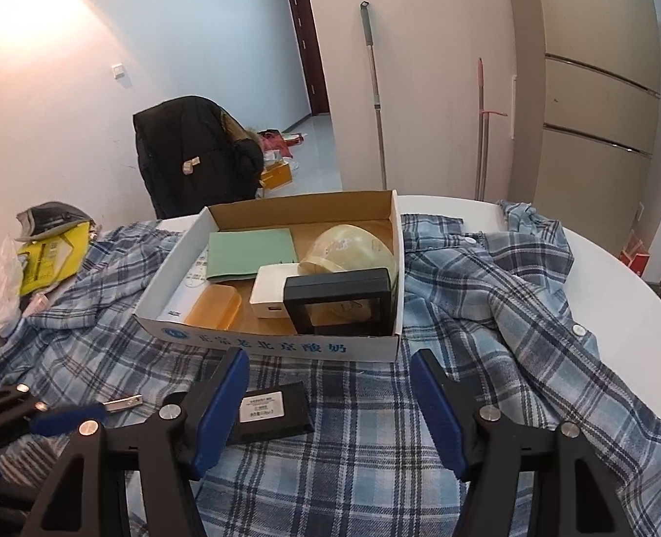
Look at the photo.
What's the 3D distance the translucent amber plastic case at pixel x=216, y=308 to the small white rectangular box at pixel x=270, y=296? approx 2.1 inches
The translucent amber plastic case at pixel x=216, y=308: more than 7.7 inches from the lens or not? Reply YES or NO. YES
Quick check: how far is the white label at pixel x=272, y=411 from the pale cream dome-shaped shell at pixel x=353, y=247? approx 5.0 inches
Report the point-to-point distance between the flat green folder at pixel x=250, y=254 and the blue plaid shirt at pixel x=499, y=301. 9.6 inches or so.
Is the flat green folder at pixel x=250, y=254 nearer the camera than the surface at x=105, y=442 is? Reply YES or NO. NO
How far is the white label at pixel x=272, y=411 from me, looking through this camera? Roughly 7.1 inches from the viewpoint.
Which lies at a shorter distance from the camera: the small white rectangular box at pixel x=270, y=296 or the pale cream dome-shaped shell at pixel x=353, y=247? The pale cream dome-shaped shell is nearer.
Estimate the true distance between the surface at x=97, y=171 and the surface at x=105, y=442. It's about 77.7 inches.
